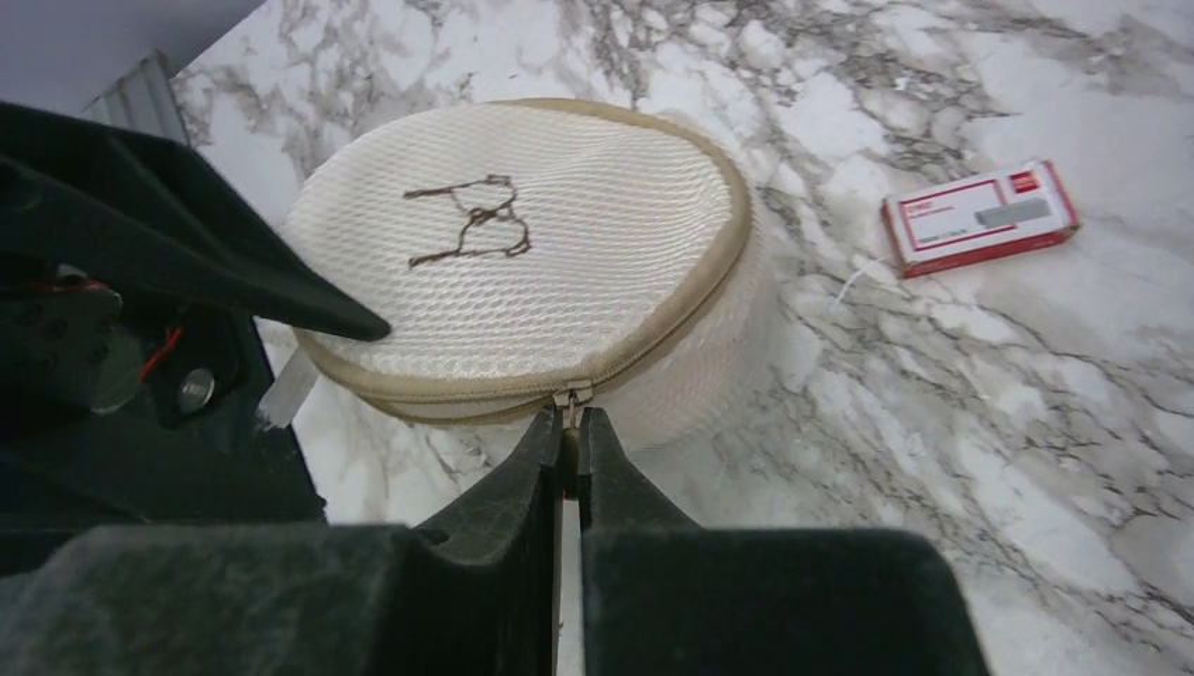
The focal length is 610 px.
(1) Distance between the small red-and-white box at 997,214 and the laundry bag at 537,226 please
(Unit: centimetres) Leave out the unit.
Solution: 21.3
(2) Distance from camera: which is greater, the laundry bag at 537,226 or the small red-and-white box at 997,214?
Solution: small red-and-white box
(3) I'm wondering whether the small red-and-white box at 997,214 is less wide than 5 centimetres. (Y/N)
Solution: Y
